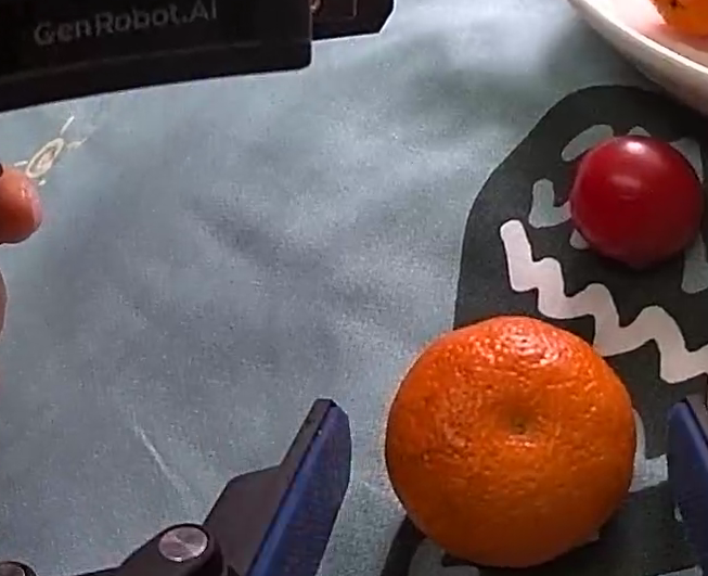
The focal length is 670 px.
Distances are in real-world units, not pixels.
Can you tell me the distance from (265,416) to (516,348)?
74 millimetres

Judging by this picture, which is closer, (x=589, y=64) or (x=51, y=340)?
(x=589, y=64)

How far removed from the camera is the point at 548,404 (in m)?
0.104

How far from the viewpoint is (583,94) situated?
0.177m

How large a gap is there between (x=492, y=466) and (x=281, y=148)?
0.148 metres

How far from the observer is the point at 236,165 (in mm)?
225

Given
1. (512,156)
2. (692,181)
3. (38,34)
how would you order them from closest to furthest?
(38,34) → (692,181) → (512,156)

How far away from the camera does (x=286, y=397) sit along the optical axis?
16.1cm

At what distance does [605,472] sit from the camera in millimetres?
102

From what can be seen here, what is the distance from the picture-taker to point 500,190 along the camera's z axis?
0.583 ft

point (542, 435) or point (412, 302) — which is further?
point (412, 302)

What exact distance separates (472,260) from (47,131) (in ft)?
0.804

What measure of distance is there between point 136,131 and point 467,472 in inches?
8.71

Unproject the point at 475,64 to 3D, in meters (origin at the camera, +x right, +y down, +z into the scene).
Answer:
(0.038, -0.074, 0.209)

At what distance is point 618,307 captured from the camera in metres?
0.143

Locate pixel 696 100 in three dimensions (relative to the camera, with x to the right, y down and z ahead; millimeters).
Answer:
(80, -45, 139)

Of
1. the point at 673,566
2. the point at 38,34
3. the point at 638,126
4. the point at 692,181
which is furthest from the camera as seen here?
the point at 638,126

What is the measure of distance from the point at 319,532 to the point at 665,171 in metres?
0.103

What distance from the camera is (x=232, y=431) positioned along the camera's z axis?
0.160 meters

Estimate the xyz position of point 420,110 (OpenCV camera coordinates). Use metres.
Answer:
(0.020, -0.057, 0.208)

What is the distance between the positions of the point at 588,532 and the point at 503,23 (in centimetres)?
18.0

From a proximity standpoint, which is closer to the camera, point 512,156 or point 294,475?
point 294,475

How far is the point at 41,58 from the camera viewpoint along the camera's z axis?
0.086 metres
